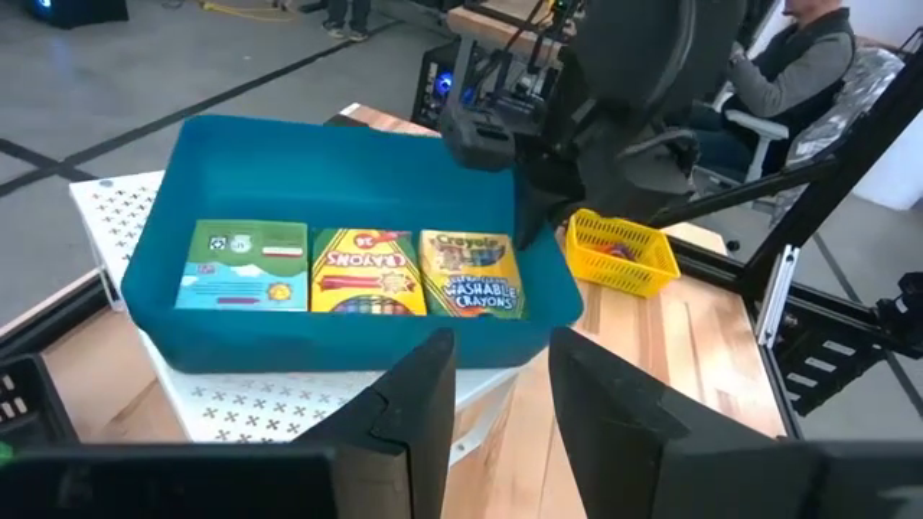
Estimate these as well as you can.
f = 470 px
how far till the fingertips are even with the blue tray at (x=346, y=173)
about 9.9 inches
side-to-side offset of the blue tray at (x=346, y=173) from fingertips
3.9 inches to the left
